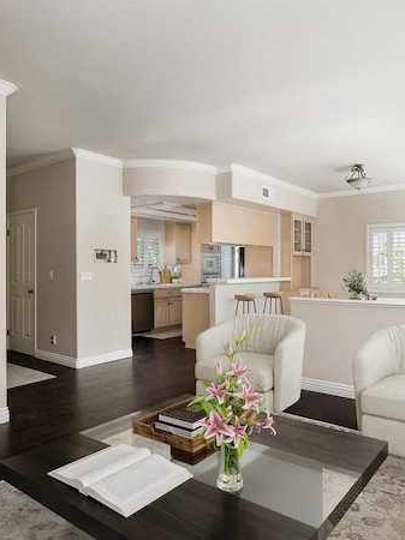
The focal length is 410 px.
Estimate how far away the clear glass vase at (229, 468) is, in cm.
166.9
